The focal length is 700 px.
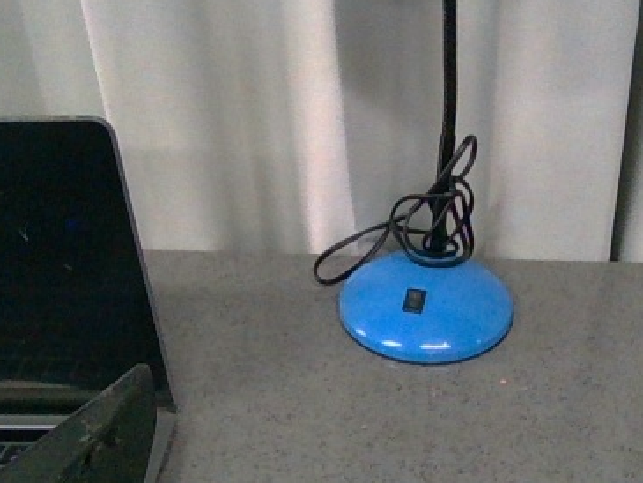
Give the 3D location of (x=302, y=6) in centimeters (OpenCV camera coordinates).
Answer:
(-1.4, -17.8, 53.0)

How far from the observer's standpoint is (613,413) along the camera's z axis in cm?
46.3

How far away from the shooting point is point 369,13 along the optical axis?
53.5 centimetres

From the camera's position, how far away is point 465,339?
1.688 ft

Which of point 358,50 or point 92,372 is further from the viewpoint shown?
point 358,50

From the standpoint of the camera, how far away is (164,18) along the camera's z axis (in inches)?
21.78

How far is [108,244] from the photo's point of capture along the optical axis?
1.304 ft

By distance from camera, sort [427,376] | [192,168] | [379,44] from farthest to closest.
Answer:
[192,168]
[379,44]
[427,376]

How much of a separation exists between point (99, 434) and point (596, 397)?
45.7cm

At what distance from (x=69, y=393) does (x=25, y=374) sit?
0.029 metres

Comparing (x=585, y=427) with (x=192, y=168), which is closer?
(x=585, y=427)

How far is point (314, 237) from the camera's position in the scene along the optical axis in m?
0.651

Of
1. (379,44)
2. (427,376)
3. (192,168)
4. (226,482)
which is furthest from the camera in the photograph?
(192,168)

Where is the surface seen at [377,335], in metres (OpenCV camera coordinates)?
(0.043, 0.070, 0.524)

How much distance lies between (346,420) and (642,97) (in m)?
0.352

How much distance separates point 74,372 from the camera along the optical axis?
447 millimetres

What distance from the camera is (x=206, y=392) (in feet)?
1.643

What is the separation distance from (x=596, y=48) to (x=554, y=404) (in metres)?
0.268

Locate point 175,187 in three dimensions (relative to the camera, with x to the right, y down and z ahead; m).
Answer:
(-0.129, -0.048, 0.632)

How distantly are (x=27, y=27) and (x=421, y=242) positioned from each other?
1.258 ft

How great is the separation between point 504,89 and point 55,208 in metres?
0.350

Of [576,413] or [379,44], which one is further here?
[379,44]

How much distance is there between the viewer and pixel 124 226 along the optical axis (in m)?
0.391
